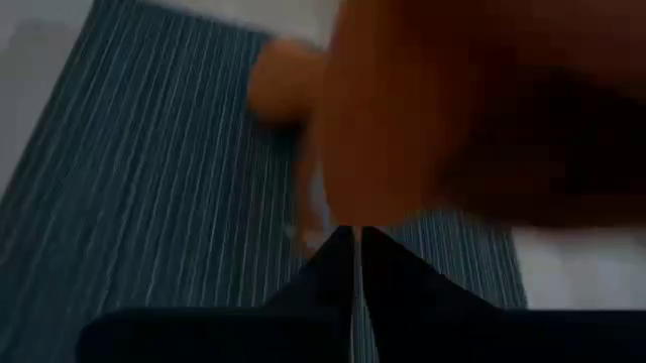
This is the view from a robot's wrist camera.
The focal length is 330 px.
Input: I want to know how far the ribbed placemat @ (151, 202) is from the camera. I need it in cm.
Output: About 21.0 centimeters from the camera.
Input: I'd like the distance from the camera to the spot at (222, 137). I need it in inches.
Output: Approximately 9.7 inches.
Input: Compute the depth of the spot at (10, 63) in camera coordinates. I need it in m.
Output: About 0.218 meters.
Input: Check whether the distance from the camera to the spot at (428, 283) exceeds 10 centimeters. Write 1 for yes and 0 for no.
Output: 0
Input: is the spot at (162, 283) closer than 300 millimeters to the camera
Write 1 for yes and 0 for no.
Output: 1
